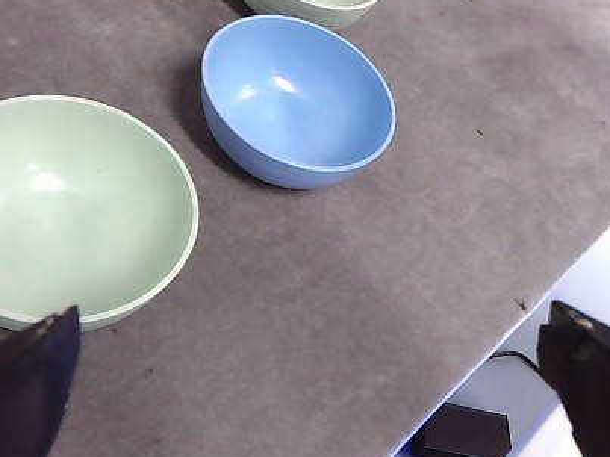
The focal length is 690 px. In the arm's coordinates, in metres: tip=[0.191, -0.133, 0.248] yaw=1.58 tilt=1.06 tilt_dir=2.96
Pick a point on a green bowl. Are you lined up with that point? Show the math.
Green bowl: pixel (52, 208)
Where the gripper would land if it went straight down: below the image
Offset right in the image ≈ -0.079 m
Offset up in the image ≈ 0.178 m
Image right, in the arm's axes = (cos(yaw), sin(yaw)) = (cos(1.58), sin(1.58)) = (-0.009, 1.000)
Image up, in the arm's axes = (-sin(yaw), cos(yaw)) = (-1.000, -0.009)
Move = offset right × image right + offset up × image up = -0.079 × (-0.009, 1.000) + 0.178 × (-1.000, -0.009) = (-0.177, -0.081) m
New position = tip + move = (0.191, -0.133) + (-0.177, -0.081) = (0.014, -0.214) m
Length of the move = √((-0.177)² + (-0.081)²) = 0.195 m
Lined up (within 0.02 m)? 0.195 ≥ 0.02, so no
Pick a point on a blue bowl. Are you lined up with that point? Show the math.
Blue bowl: pixel (298, 99)
Where the gripper would land if it went straight down: below the image
Offset right in the image ≈ 0.069 m
Offset up in the image ≈ 0.318 m
Image right, in the arm's axes = (cos(yaw), sin(yaw)) = (cos(1.58), sin(1.58)) = (-0.009, 1.000)
Image up, in the arm's axes = (-sin(yaw), cos(yaw)) = (-1.000, -0.009)
Move = offset right × image right + offset up × image up = 0.069 × (-0.009, 1.000) + 0.318 × (-1.000, -0.009) = (-0.319, 0.066) m
New position = tip + move = (0.191, -0.133) + (-0.319, 0.066) = (-0.128, -0.067) m
Length of the move = √((-0.319)² + 0.066²) = 0.326 m
Lined up (within 0.02 m)? 0.326 ≥ 0.02, so no
